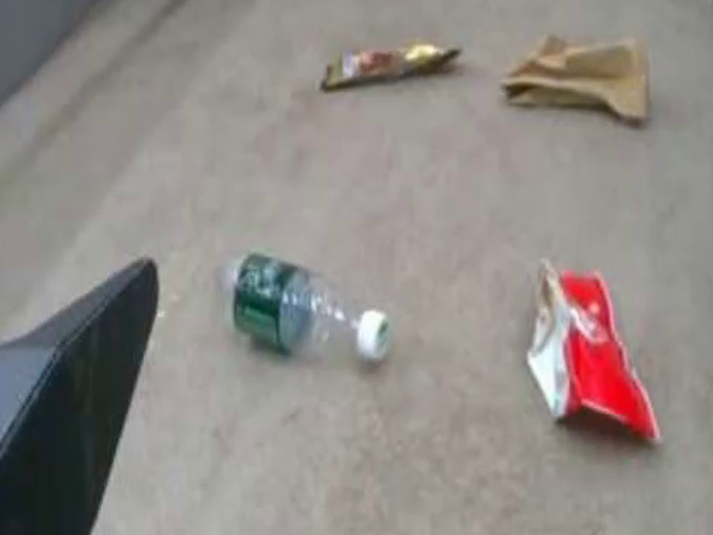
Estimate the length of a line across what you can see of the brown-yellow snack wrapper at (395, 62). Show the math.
Real size ≈ 20.2 cm
Opposite edges: (324, 74), (460, 52)
Size in pixels = √((460 − 324)² + (74 − 52)²) = 138 px
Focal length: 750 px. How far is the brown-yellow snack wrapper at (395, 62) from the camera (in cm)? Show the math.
Depth = focal length × real size / size in pixels = 750 × 20.2 / 138 = 109.8 cm
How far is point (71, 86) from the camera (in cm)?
120.3
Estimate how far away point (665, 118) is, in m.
0.931
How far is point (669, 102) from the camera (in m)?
0.953
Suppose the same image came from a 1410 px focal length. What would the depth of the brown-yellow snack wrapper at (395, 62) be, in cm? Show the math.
Depth = focal length × real size / size in pixels = 1410 × 20.2 / 138 = 206.4 cm
